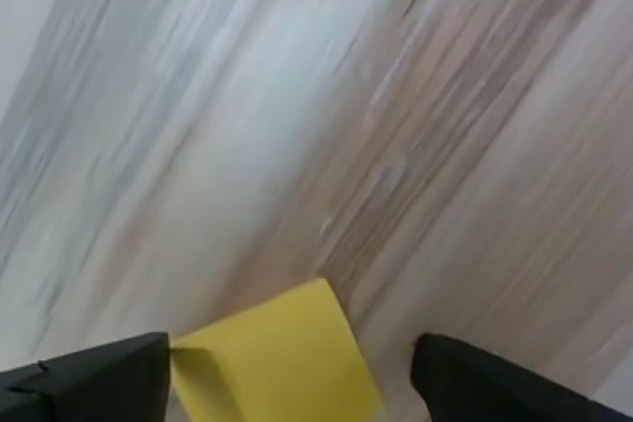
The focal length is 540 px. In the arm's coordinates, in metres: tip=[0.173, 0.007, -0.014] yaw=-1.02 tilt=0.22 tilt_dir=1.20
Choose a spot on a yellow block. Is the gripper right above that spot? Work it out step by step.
Yellow block: at (275, 382)
Going straight down, the gripper lands at: (298, 357)
Gap right in the image ~ -0.004 m
Gap up in the image ~ -0.005 m
Image right, in the arm's axes = (cos(yaw), sin(yaw)) = (cos(-1.02), sin(-1.02)) = (0.523, -0.852)
Image up, in the arm's axes = (-sin(yaw), cos(yaw)) = (0.852, 0.523)
Move = gap right * image right + gap up * image up = -0.004 * (0.523, -0.852) + (-0.005) * (0.852, 0.523) = (-0.006, 0.001) m
Target = tip + move = (0.173, 0.007) + (-0.006, 0.001) = (0.167, 0.008) m
Length of the move = sqrt((-0.006)**2 + 0.001**2) = 0.006 m
Lined up (within 0.02 m)? 0.006 < 0.02, so yes
